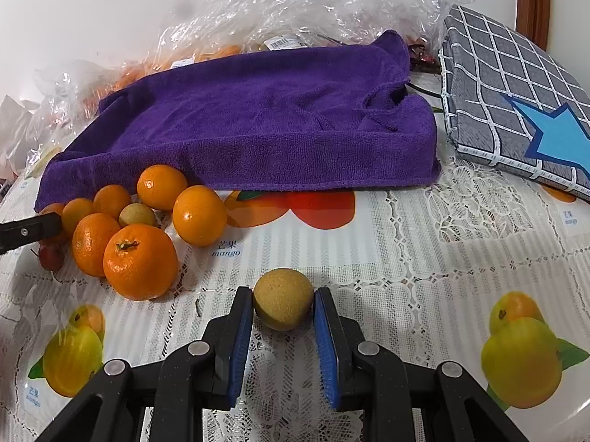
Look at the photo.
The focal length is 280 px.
Estimate, in the real 3D scene, the distance from the mandarin seen at (140, 257) to the towel seen at (306, 118).

0.169 m

The small tan round fruit seen at (283, 292) — how wide is it in reality?

0.024 m

Camera distance of the small tan round fruit seen at (283, 292)?

0.111 m

